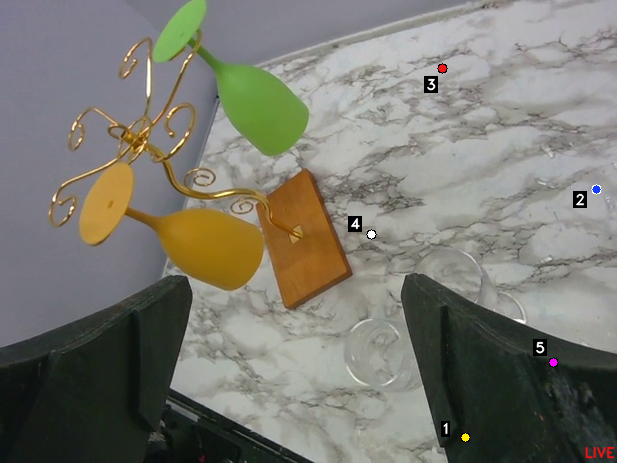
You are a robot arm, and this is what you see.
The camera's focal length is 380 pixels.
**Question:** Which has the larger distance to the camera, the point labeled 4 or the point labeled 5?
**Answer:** point labeled 4

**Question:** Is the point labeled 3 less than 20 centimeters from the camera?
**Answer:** Nope.

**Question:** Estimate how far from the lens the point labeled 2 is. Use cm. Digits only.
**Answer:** 42.7

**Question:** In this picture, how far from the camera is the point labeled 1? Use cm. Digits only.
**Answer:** 9.2

